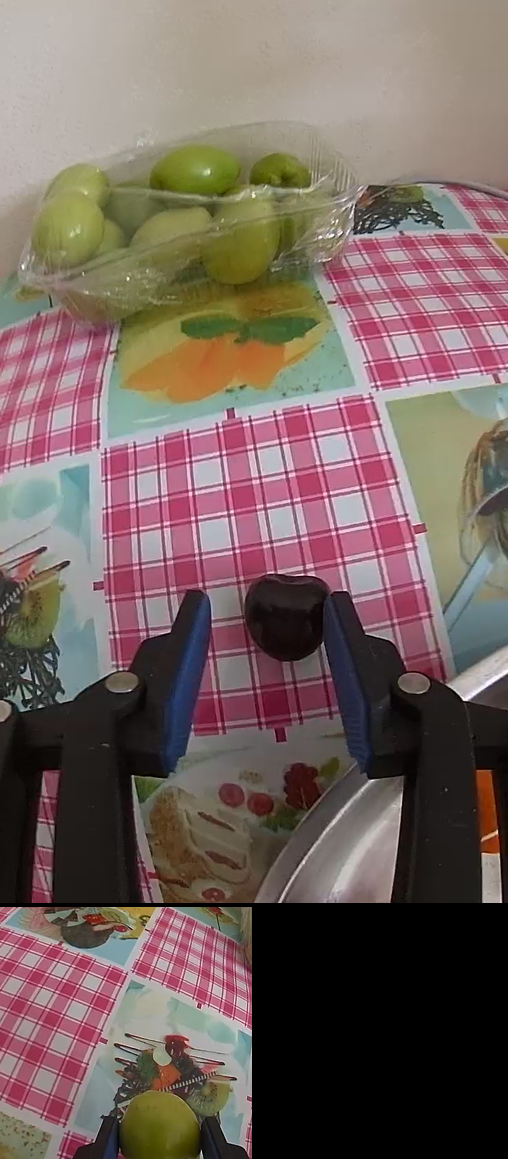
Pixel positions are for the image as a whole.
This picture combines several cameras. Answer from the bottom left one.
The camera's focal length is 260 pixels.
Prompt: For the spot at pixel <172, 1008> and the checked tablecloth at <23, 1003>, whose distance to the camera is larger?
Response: The spot at pixel <172, 1008>

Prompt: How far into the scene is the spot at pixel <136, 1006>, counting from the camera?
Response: 19.1 centimeters

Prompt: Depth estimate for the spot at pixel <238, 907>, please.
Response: 31.2 centimeters

